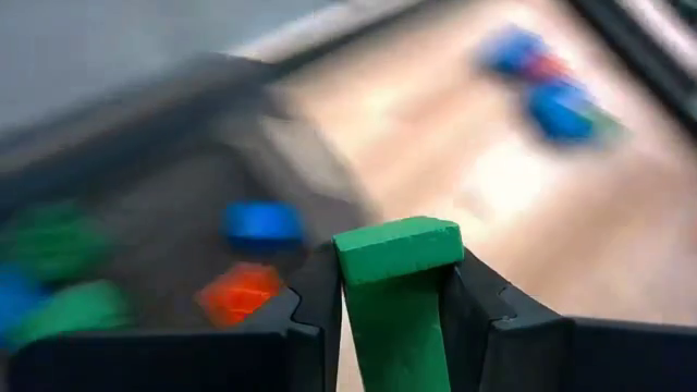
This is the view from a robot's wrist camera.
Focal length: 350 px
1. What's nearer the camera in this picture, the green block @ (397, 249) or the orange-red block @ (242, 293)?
The green block is closer to the camera.
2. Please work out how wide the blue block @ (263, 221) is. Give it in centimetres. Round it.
Somewhere near 4cm.
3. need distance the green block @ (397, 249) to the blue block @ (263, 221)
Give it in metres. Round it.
Just about 0.14m.
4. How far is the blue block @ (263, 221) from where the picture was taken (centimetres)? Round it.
Somewhere near 21cm.
